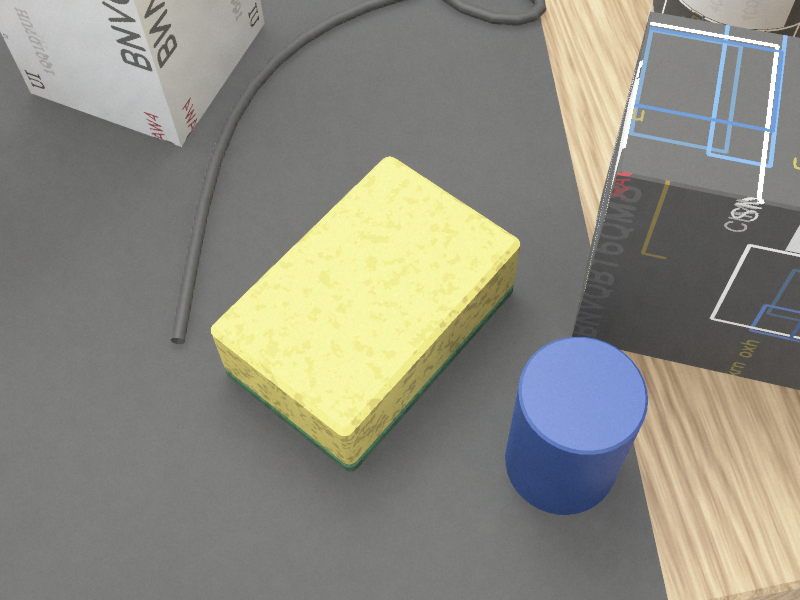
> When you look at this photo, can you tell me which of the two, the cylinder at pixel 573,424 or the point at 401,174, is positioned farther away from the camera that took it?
The point at 401,174 is further away.
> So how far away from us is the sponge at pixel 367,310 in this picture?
The camera is 33.8 centimetres from the sponge at pixel 367,310.
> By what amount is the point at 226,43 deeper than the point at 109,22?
Approximately 5.8 centimetres.
